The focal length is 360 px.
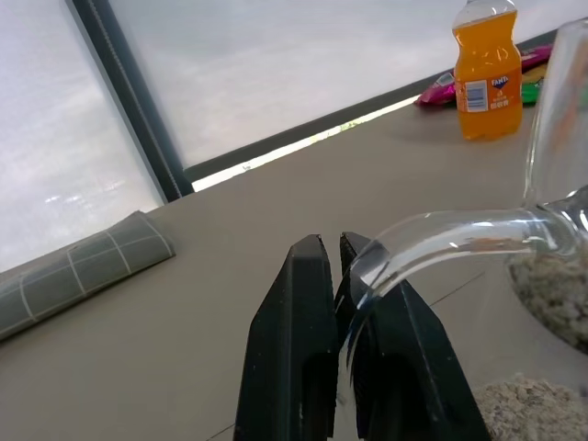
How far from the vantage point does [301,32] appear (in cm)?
64.8

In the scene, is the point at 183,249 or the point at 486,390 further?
the point at 183,249

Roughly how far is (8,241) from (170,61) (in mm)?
384

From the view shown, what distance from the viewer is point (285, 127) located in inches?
27.48

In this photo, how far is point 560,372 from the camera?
0.449ft

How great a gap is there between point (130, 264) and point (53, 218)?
0.36 metres

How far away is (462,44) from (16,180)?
25.00 inches

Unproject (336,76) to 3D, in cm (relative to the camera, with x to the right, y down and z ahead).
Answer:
(8.0, -28.9, 71.1)

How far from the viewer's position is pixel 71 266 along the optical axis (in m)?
0.31

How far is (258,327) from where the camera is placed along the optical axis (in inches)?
2.61

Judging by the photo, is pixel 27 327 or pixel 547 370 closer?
pixel 547 370

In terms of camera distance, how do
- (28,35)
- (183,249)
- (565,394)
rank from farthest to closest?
(28,35)
(183,249)
(565,394)

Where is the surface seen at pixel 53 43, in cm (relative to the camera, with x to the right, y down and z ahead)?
(-35.8, -26.6, 52.6)

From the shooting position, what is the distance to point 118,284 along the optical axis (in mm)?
324

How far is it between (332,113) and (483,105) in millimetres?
393

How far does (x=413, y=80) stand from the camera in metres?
0.79

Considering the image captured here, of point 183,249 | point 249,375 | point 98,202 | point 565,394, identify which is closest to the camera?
point 249,375

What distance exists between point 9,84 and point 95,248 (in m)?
0.37

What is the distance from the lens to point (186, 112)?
620 mm

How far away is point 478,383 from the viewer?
0.14 metres

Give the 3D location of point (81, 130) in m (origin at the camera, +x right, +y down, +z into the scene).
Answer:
(-0.343, -0.150, 0.572)

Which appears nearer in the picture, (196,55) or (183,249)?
(183,249)

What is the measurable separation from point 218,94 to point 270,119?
4.20 inches
